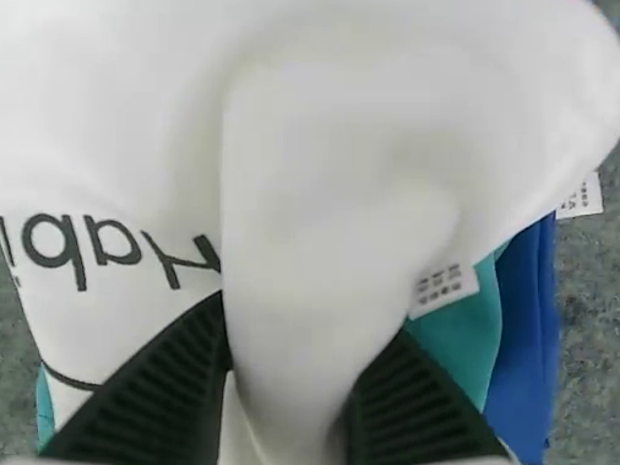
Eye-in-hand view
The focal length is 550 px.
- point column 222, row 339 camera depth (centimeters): 11
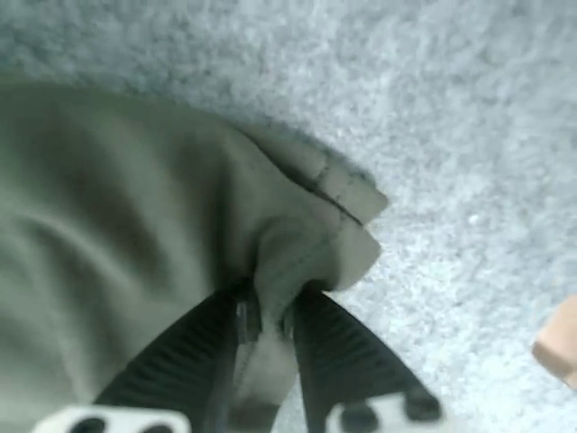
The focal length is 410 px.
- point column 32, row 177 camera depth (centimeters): 9
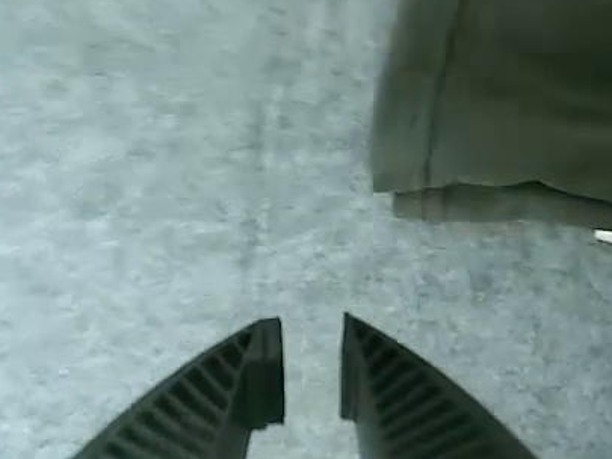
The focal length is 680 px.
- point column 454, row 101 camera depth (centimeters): 24
